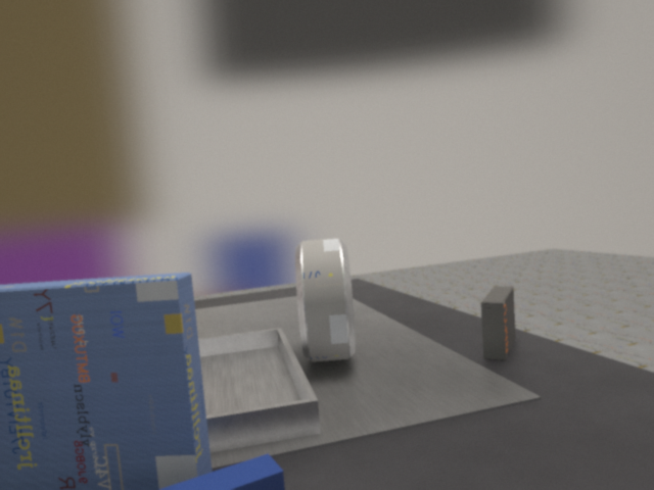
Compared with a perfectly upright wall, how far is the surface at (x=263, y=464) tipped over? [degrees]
About 90°
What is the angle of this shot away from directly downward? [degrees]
About 85°
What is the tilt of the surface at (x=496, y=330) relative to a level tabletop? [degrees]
About 90°
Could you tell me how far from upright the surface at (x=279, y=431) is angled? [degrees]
About 0°
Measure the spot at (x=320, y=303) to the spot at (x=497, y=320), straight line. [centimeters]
About 12 cm
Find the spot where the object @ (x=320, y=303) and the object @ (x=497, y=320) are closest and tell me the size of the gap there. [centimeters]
About 8 cm
